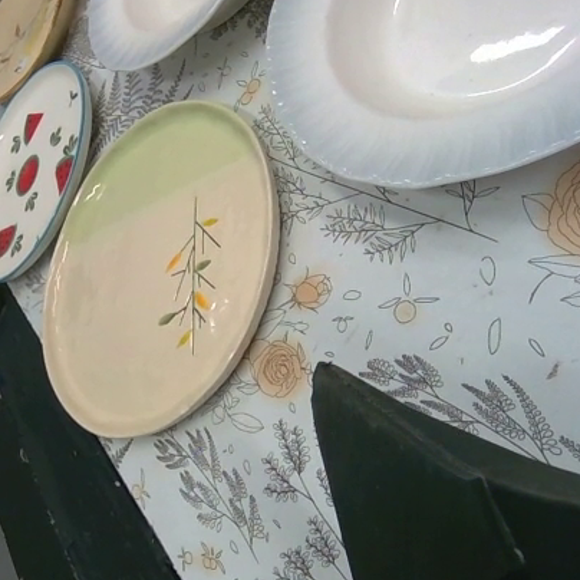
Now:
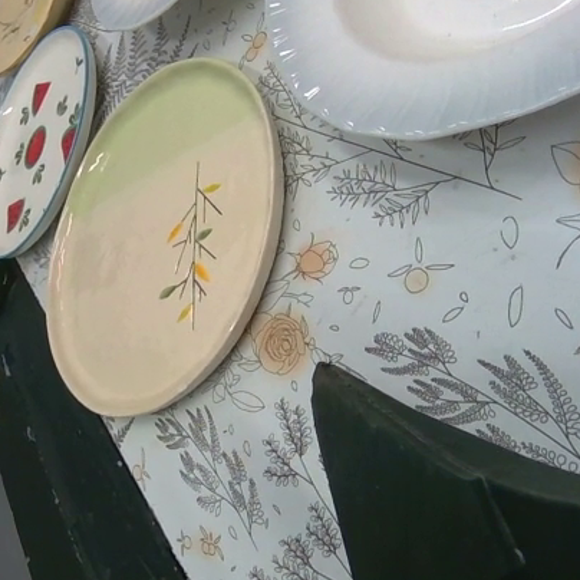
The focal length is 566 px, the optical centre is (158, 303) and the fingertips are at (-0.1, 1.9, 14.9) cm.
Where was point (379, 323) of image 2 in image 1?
[372, 350]
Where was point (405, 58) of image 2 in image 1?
[395, 114]
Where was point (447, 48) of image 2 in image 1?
[430, 107]
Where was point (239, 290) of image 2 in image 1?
[239, 318]
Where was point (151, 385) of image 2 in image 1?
[150, 407]
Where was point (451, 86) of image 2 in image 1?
[438, 143]
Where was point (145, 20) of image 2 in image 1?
[146, 64]
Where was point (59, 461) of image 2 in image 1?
[54, 482]
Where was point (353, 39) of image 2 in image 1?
[348, 94]
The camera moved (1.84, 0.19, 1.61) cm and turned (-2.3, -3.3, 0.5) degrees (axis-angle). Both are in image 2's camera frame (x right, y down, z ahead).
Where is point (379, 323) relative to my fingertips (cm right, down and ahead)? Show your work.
In image 1: (372, 350)
Lens distortion: small
Corrected for the turn = (372, 350) rotated by (2.3, 3.3, -0.5) degrees = (410, 326)
Shift in x = 410 − 379 = 31 px
Pixels from centre = 410 − 158 = 252 px
Depth = (focal length × move right − pixels from centre × move ahead) / shift = (566 × 1.84 − 252 × 1.61) / 31 = (1041.44 − 405.72) / 31 = 635.72 / 31 = 20.5 cm
Right of the camera = (x − centre x) × depth / focal length = (379 − 158) × 20.5 / 566 = 8.0 cm
Down from the camera = (y − centre y) × depth / focal length = (323 − 303) × 20.5 / 566 = 0.7 cm
Offset = (right, down, depth) − fingertips = (8.0, 0.7, 20.5) − (-0.1, 1.9, 14.9) = (8.1, -1.2, 5.6) cm
Would closing now pinch that exact spot? no
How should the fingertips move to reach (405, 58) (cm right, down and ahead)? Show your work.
In image 1: (395, 114)
Lens distortion: small
Corrected for the turn = (395, 114) rotated by (2.3, 3.3, -0.5) degrees = (436, 81)
Shift in x = 436 − 405 = 31 px
Pixels from centre = 436 − 158 = 278 px
Depth = (focal length × move right − pixels from centre × move ahead) / shift = (566 × 1.84 − 278 × 1.61) / 31 = (1041.44 − 447.58) / 31 = 593.86 / 31 = 19.2 cm
Right of the camera = (x − centre x) × depth / focal length = (405 − 158) × 19.2 / 566 = 8.4 cm
Down from the camera = (y − centre y) × depth / focal length = (58 − 303) × 19.2 / 566 = -8.3 cm
Offset = (right, down, depth) − fingertips = (8.4, -8.3, 19.2) − (-0.1, 1.9, 14.9) = (8.5, -10.2, 4.3) cm
Would closing now pinch that exact spot? no
